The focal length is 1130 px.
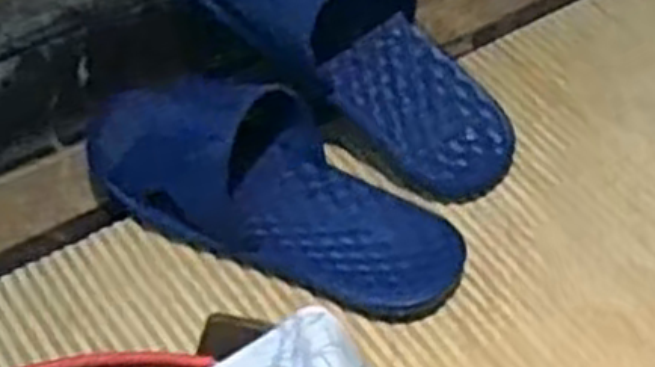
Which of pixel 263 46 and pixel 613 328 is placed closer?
pixel 613 328

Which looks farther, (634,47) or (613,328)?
(634,47)

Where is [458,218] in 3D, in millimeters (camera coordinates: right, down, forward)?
(85, 23, 732)

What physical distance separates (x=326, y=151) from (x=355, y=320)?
0.437 ft

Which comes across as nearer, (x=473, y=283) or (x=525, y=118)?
(x=473, y=283)

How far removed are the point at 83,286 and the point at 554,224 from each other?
0.303 meters

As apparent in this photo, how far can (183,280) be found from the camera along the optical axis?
27.95 inches

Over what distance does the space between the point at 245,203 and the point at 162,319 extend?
0.087 metres

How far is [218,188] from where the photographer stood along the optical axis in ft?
2.284

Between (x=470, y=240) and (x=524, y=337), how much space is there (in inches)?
3.00

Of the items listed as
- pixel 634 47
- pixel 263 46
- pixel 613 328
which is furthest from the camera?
pixel 634 47

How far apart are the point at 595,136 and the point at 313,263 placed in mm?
233

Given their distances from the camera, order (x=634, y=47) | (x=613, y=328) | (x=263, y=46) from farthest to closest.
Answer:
(x=634, y=47)
(x=263, y=46)
(x=613, y=328)

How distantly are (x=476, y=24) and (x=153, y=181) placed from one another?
307 millimetres

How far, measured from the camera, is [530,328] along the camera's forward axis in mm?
679

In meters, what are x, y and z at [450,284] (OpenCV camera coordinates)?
(0.076, 0.063, 0.696)

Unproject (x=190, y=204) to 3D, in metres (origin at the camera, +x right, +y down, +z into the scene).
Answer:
(-0.085, 0.013, 0.712)

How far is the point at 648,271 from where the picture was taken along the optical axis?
0.701 m

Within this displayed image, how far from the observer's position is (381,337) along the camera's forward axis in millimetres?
673

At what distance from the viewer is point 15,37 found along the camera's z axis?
0.719 m

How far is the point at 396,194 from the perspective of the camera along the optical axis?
74.7 centimetres

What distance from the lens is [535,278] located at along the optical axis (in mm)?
701

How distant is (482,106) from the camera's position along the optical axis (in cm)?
76.3
